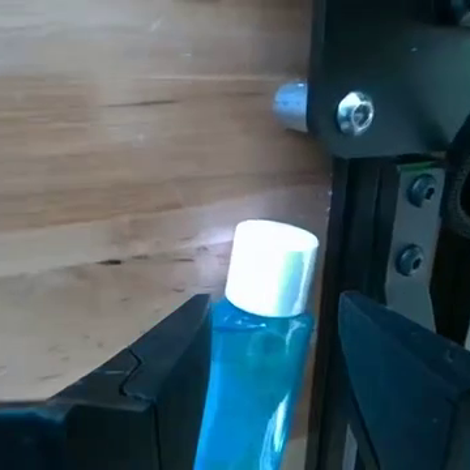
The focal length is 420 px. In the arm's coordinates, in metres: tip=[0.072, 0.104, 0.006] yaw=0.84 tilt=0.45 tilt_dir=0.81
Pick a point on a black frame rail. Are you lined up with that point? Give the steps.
Black frame rail: at (391, 196)
Spot straight below the gripper: (270, 296)
Offset right in the image ≈ 0.029 m
Offset up in the image ≈ 0.026 m
Image right, in the arm's axes = (cos(yaw), sin(yaw)) = (cos(0.84), sin(0.84)) = (0.667, 0.745)
Image up, in the arm's axes = (-sin(yaw), cos(yaw)) = (-0.745, 0.667)
Move = offset right × image right + offset up × image up = 0.029 × (0.667, 0.745) + 0.026 × (-0.745, 0.667) = (0.000, 0.039) m
Target = tip + move = (0.072, 0.104) + (0.000, 0.039) = (0.072, 0.143) m
Length of the move = √(0.000² + 0.039²) = 0.039 m
Lined up (within 0.02 m)? 0.039 ≥ 0.02, so no
